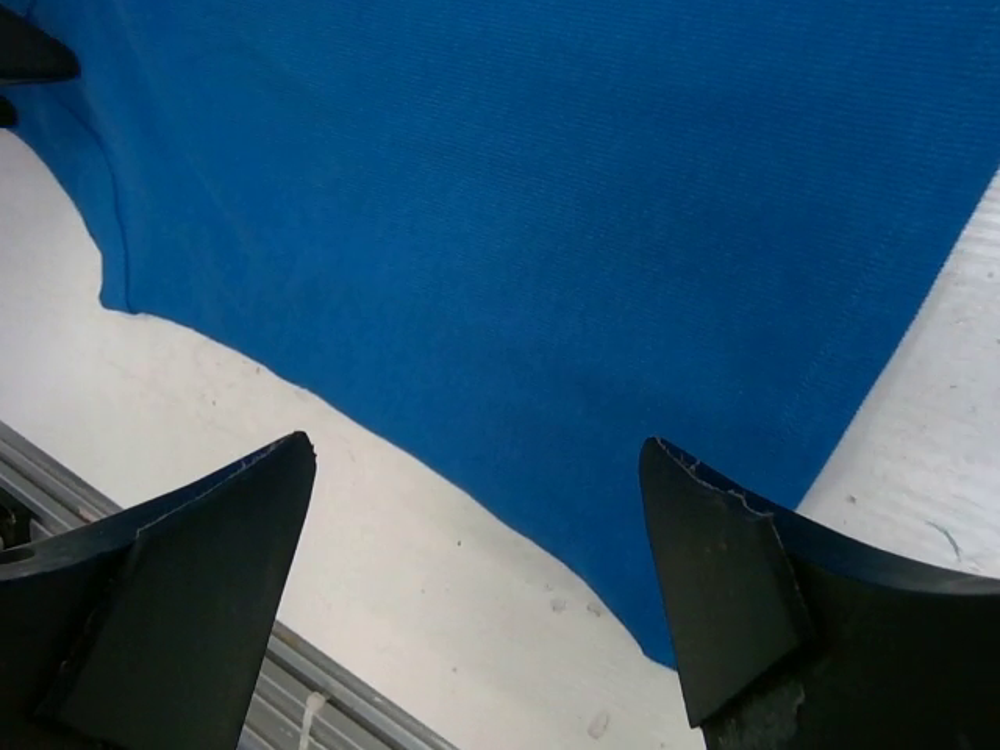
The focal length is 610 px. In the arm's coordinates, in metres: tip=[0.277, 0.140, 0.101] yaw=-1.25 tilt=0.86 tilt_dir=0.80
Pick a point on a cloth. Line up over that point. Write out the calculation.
Cloth: at (542, 235)
Spot straight below the gripper: (587, 401)
Gap right in the image ≈ -0.017 m
Gap up in the image ≈ 0.058 m
Image right, in the arm's axes = (cos(yaw), sin(yaw)) = (cos(-1.25), sin(-1.25)) = (0.315, -0.949)
Image up, in the arm's axes = (-sin(yaw), cos(yaw)) = (0.949, 0.315)
Move = gap right × image right + gap up × image up = -0.017 × (0.315, -0.949) + 0.058 × (0.949, 0.315) = (0.050, 0.034) m
Goal = tip + move = (0.277, 0.140) + (0.050, 0.034) = (0.327, 0.174) m
Length of the move = √(0.050² + 0.034²) = 0.060 m
Lined up before the move (within 0.02 m)? 0.060 ≥ 0.02, so no
